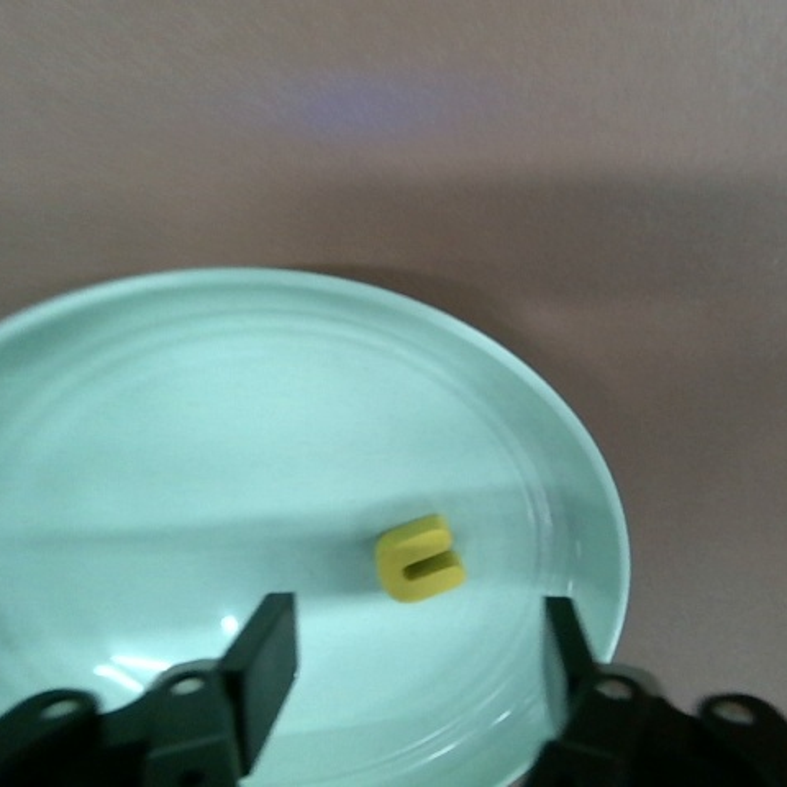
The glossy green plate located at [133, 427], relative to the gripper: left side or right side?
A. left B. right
A
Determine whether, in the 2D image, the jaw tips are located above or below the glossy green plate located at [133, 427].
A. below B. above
A
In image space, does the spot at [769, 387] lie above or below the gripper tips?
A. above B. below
A
